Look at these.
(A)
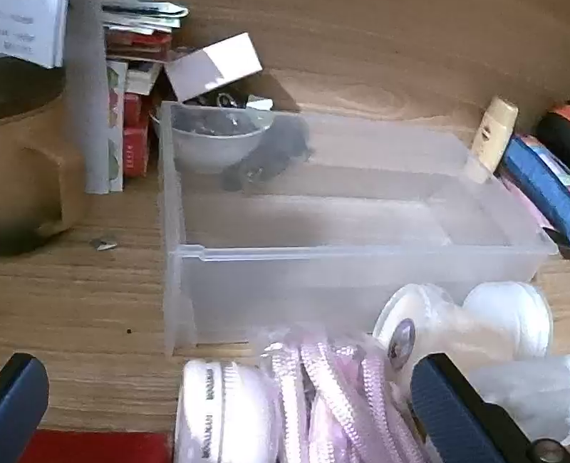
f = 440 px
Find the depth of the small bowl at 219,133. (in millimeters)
Approx. 325 mm.
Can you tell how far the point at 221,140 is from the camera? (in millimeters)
Approx. 329 mm.
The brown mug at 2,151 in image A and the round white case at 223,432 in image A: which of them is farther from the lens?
The brown mug.
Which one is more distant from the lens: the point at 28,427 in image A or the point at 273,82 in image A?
The point at 273,82 in image A.
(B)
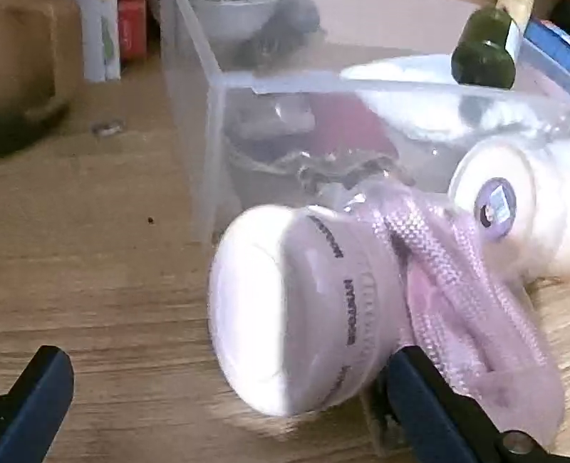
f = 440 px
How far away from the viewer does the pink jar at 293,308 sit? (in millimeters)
Approx. 105 mm.
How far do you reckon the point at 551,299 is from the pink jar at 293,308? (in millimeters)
Approx. 169 mm.
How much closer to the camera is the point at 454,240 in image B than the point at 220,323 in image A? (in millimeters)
77 mm.
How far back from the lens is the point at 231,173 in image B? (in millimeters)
Approx. 163 mm.
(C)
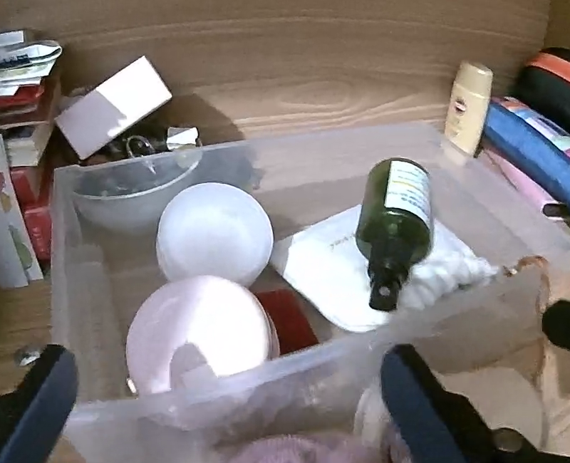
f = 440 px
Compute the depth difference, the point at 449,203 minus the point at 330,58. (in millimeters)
Approx. -62 mm.
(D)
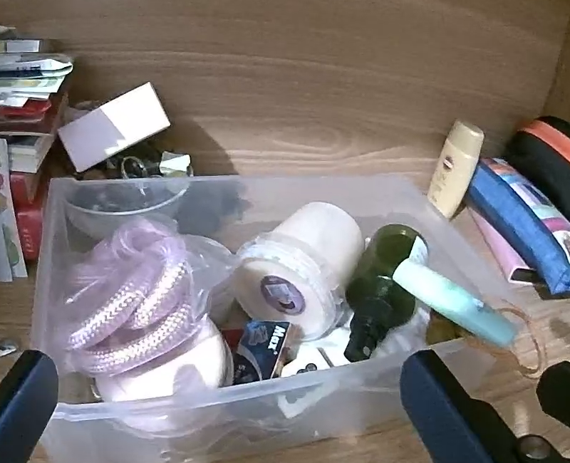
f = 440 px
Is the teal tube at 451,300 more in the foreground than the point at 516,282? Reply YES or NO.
YES.
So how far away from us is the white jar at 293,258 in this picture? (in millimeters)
Approx. 222 mm.
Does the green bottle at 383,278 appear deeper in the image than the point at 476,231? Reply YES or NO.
NO.
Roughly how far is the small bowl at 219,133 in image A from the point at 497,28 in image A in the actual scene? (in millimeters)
Approx. 342 mm.
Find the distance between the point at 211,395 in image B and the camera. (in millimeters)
Approx. 140 mm.
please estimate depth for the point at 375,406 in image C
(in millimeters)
Approx. 178 mm.
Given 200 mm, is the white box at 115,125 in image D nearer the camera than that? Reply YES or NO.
NO.
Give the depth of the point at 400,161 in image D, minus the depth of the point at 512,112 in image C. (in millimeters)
68 mm.
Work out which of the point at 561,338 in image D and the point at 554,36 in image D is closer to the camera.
The point at 561,338 in image D.
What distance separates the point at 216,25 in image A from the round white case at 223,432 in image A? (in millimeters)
Approx. 348 mm.
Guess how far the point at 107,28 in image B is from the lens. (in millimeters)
Approx. 244 mm.
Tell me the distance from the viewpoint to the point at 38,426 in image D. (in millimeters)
Approx. 84 mm.
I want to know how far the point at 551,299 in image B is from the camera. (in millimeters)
Approx. 198 mm.
